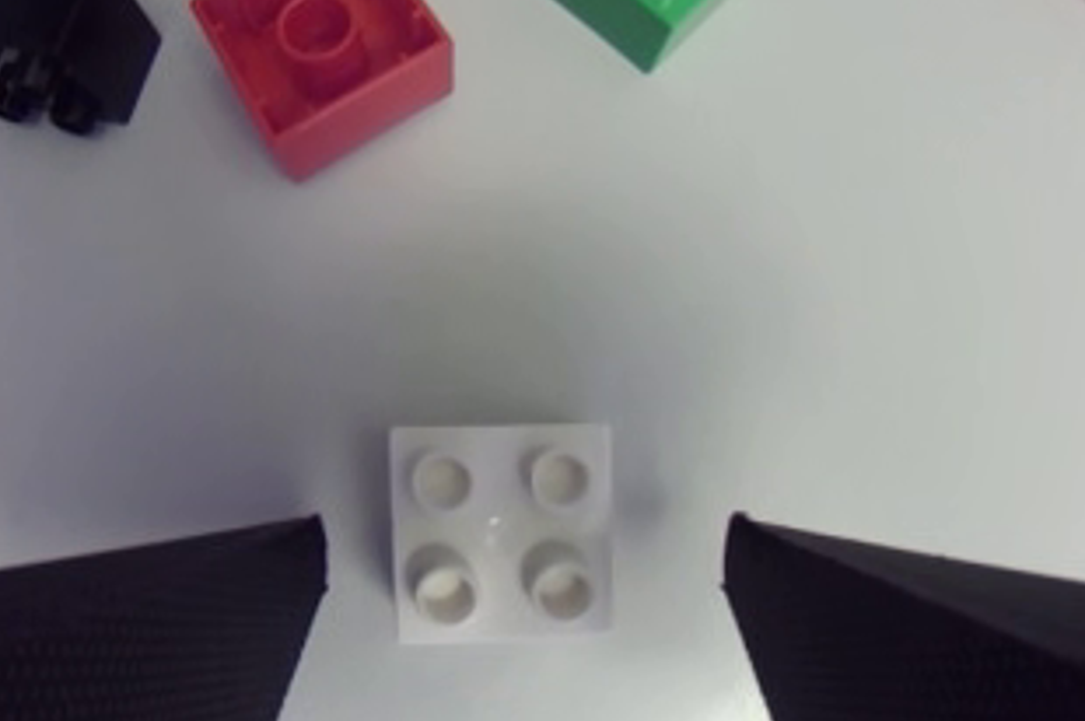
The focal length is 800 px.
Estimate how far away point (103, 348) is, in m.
0.125
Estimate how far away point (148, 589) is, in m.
0.066
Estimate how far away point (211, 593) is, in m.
0.075
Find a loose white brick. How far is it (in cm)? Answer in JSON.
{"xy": [502, 530], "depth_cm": 10.9}
